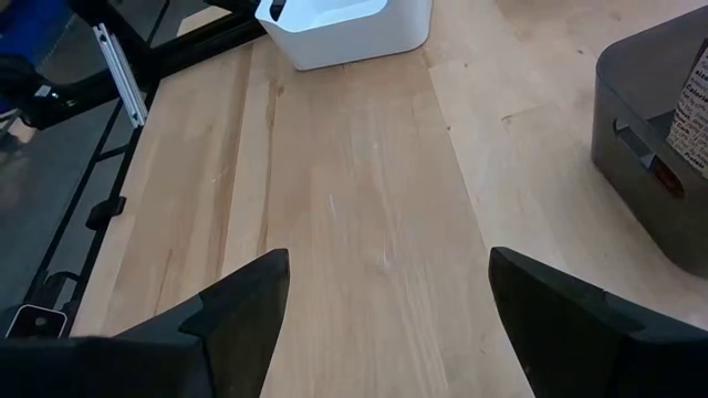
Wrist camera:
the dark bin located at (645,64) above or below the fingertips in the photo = above
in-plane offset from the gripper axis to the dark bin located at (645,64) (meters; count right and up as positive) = (0.165, 0.058)
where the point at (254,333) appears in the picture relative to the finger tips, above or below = below
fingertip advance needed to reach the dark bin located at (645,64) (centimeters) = 13.5
